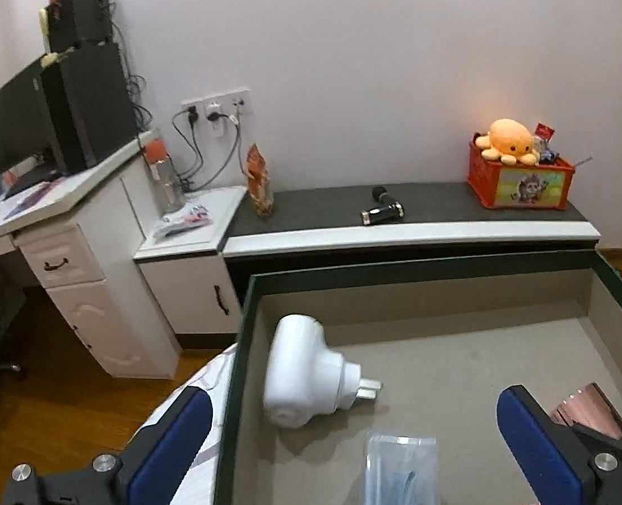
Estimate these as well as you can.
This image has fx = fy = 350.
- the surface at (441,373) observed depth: 0.21 metres.
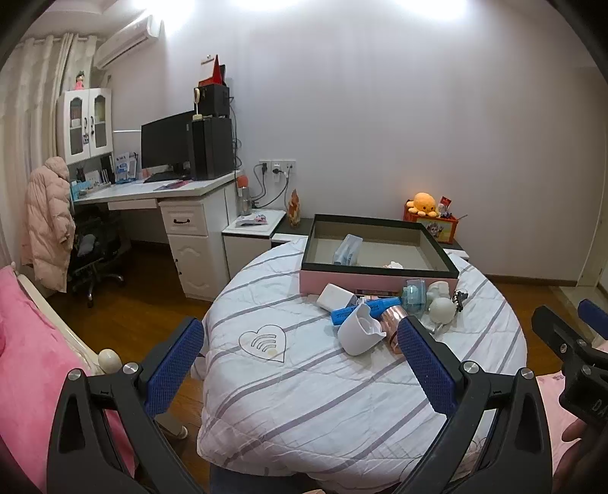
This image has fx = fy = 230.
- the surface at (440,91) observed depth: 1.03 metres.
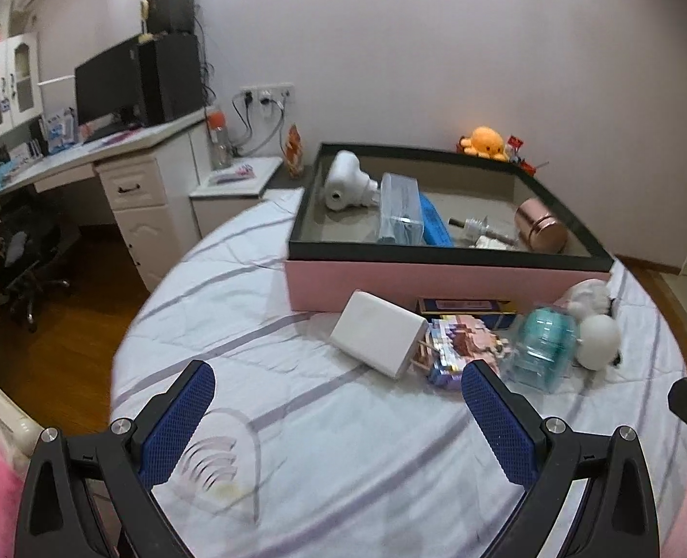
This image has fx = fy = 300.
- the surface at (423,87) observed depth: 1.06 metres.
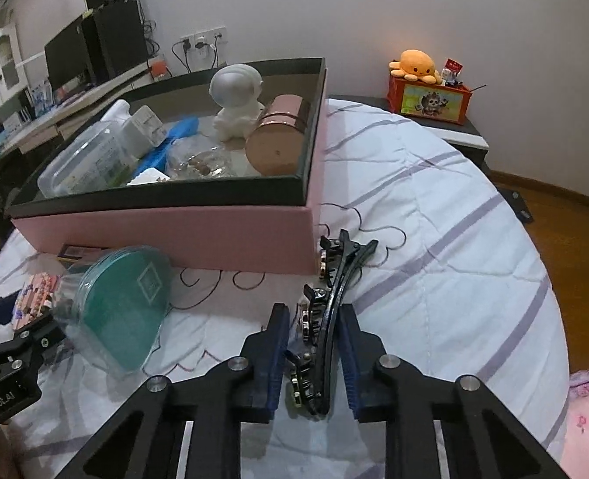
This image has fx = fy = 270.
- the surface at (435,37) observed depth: 0.81 metres.
